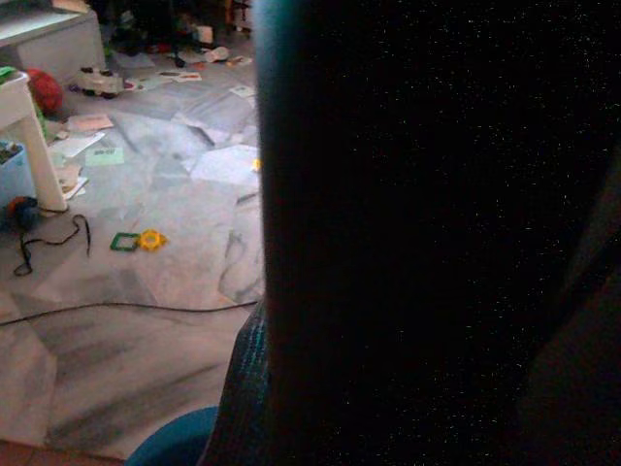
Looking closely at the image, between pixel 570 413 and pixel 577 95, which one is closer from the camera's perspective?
pixel 577 95

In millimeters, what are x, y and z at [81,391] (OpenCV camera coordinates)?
(-460, 328, 792)

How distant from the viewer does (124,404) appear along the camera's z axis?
2.580ft

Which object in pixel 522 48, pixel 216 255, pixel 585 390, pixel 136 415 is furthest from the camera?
pixel 216 255

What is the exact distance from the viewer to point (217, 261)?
3.634ft

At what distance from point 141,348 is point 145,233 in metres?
0.386

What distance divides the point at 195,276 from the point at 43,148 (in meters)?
0.527

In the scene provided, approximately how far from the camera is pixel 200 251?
1125mm

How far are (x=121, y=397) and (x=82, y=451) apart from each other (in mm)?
106

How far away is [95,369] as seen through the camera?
2.716 feet

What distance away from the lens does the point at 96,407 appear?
0.775 m

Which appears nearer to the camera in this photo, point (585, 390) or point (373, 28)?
point (373, 28)

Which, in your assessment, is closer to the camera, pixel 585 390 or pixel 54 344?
pixel 585 390

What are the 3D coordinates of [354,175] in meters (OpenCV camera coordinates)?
(0.005, -0.006, 0.044)

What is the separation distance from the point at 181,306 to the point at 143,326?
99 millimetres

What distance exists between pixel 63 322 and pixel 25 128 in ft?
1.650

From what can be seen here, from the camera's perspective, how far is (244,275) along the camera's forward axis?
3.553 feet

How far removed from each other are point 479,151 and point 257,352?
5.2cm

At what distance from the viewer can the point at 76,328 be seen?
89.0 cm

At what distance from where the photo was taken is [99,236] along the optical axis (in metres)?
1.115

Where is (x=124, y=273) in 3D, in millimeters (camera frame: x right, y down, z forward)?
(-482, 117, 1027)

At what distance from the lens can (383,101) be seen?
4.1 centimetres

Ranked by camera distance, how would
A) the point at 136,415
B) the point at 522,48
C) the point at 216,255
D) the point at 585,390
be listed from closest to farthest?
the point at 522,48 → the point at 585,390 → the point at 136,415 → the point at 216,255
